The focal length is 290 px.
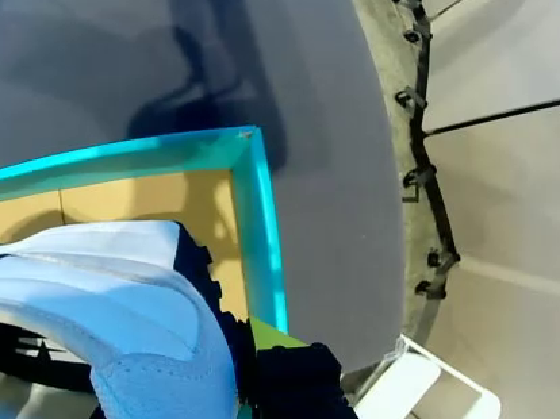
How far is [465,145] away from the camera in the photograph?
0.976 meters

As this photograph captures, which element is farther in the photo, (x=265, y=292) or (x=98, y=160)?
(x=265, y=292)

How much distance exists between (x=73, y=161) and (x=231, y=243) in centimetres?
20.2

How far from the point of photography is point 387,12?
131.0 centimetres

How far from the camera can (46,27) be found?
0.805 feet

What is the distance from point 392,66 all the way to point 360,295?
4.441ft

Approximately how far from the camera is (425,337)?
1355 mm

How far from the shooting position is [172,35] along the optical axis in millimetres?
302

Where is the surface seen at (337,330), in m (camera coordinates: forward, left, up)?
(0.377, -0.087, -0.169)

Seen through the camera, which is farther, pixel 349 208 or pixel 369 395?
pixel 369 395

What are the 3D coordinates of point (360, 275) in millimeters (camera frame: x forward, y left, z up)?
(382, -114, -90)

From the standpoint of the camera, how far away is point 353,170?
0.373m

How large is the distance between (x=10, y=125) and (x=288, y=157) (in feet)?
1.255

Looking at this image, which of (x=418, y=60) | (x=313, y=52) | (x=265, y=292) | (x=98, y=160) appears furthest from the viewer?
(x=418, y=60)

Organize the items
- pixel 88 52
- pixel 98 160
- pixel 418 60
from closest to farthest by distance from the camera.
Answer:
pixel 98 160
pixel 88 52
pixel 418 60

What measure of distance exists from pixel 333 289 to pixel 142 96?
0.347 metres

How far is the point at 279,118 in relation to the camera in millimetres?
343

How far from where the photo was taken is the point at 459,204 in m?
1.161

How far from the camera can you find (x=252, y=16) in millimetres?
330

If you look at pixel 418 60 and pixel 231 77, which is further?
pixel 418 60

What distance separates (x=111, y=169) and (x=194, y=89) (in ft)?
0.497

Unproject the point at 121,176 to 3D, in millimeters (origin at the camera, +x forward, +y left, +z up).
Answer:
(266, 165, 36)

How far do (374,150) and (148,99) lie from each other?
0.304m
